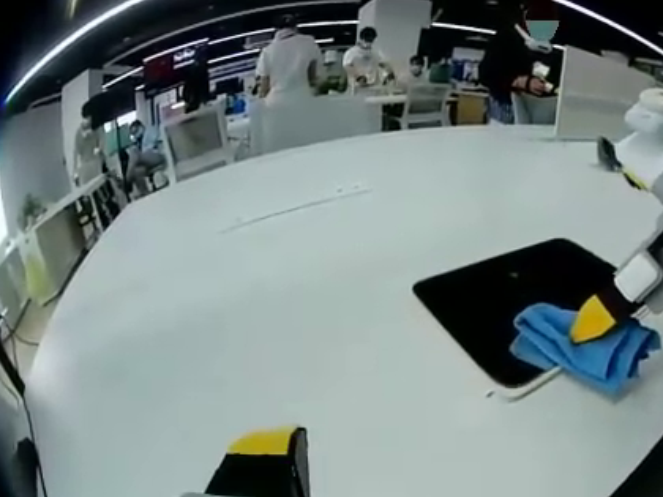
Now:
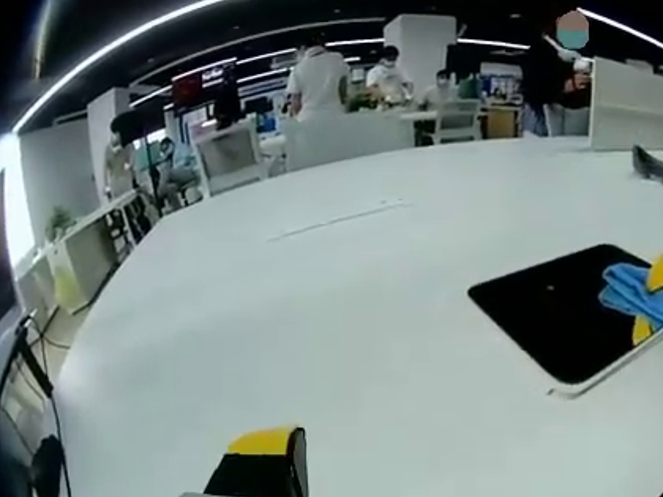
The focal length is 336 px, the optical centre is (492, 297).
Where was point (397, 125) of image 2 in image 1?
[365, 109]
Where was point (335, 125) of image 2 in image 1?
[302, 108]
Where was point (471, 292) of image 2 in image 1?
[416, 288]
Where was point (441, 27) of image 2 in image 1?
[415, 11]
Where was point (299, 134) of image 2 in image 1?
[265, 118]
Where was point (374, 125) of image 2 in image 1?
[342, 109]
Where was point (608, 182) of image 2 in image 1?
[570, 173]
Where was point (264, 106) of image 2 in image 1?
[235, 87]
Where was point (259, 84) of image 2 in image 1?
[231, 64]
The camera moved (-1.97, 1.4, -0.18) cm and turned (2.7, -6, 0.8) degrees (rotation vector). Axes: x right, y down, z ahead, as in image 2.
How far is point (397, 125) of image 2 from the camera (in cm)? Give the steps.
Same point in image 1: (365, 109)
Lens distortion: too large to triangulate
Depth: about 122.0 cm
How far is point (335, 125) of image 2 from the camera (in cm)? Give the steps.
Same point in image 1: (302, 108)
Lens distortion: too large to triangulate
Depth: about 107.9 cm
